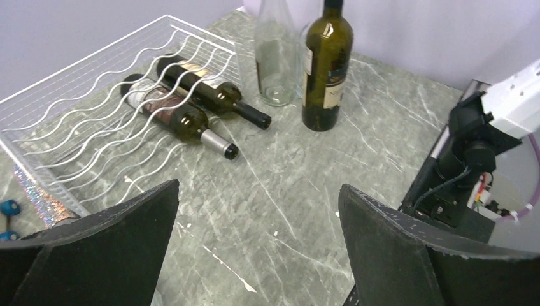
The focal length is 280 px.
Operator: Would at least one of these be false in the camera view: 'the glittery tube is right of the gripper', 'the gripper is left of the glittery tube'?
[A] yes
[B] no
Robot: A
Operator: Starting above the dark bottle at pixel (216, 94), does the gripper need to move left in the image to reach the glittery tube?
[A] no
[B] yes
Robot: B
Operator: Along the camera's left-right direction, which way would the wine bottle at pixel (328, 39) have to move to get farther from the dark bottle at pixel (216, 94): left or right?
[A] left
[B] right
Robot: B
